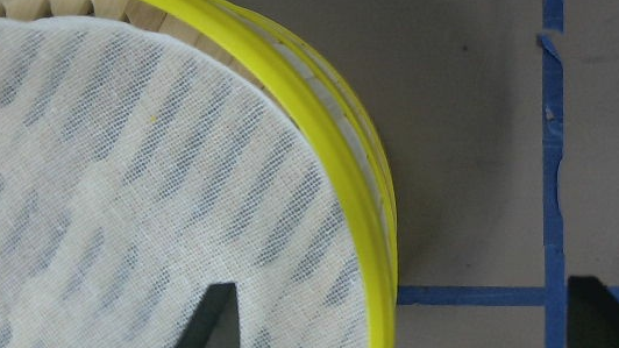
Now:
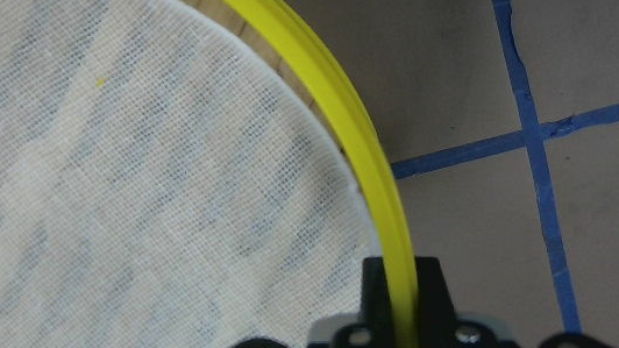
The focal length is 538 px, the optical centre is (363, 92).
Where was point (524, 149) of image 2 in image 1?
[541, 309]
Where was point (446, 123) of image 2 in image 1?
[461, 259]
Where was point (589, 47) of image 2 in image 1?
out of view
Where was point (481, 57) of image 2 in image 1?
[516, 198]
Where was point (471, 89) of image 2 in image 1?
[498, 229]
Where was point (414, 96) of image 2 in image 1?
[434, 221]
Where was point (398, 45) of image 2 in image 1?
[429, 164]
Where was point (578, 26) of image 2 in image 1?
out of view
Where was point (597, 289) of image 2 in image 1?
out of view
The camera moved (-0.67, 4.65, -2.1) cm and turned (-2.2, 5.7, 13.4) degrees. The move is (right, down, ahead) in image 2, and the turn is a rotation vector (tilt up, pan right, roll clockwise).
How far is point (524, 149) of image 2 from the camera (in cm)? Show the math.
Same point in image 1: (541, 309)
Lens distortion: small
Without the rotation = (541, 309) rotated by (2.2, -5.7, -13.4) degrees = (522, 240)
Parallax in y = 240 − 149 = 91 px
Pixels from centre = 240 − 92 = 148 px
Depth = (focal length × move down − pixels from centre × move ahead) / parallax = (538 × 4.65 − 148 × (-2.1)) / 91 = (2501.7 − (-310.8)) / 91 = 2812.5 / 91 = 30.9 cm
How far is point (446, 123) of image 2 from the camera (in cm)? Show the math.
Same point in image 1: (461, 259)
Lens distortion: small
Without the rotation = (461, 259) rotated by (2.2, -5.7, -13.4) degrees = (439, 214)
Parallax in y = 214 − 123 = 91 px
Pixels from centre = 214 − 92 = 122 px
Depth = (focal length × move down − pixels from centre × move ahead) / parallax = (538 × 4.65 − 122 × (-2.1)) / 91 = (2501.7 − (-256.2)) / 91 = 2757.9 / 91 = 30.3 cm
